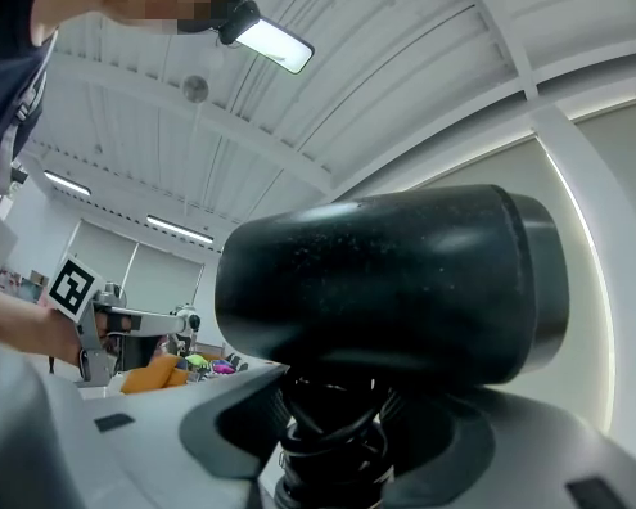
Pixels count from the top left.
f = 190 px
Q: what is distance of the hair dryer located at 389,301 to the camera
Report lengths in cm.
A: 5.4 centimetres
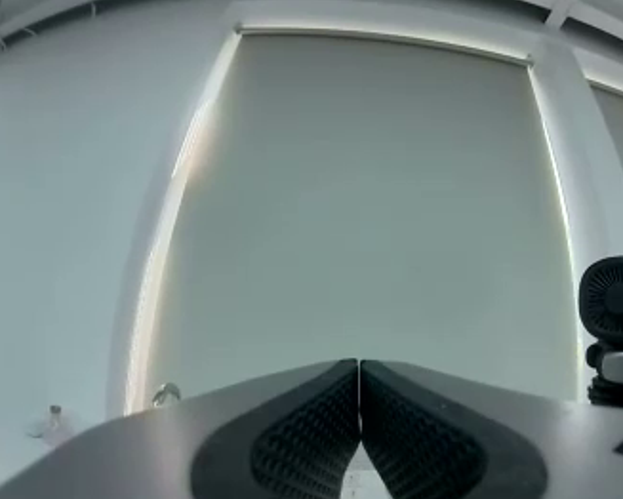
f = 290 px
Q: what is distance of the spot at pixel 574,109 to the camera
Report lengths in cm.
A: 89.9 centimetres
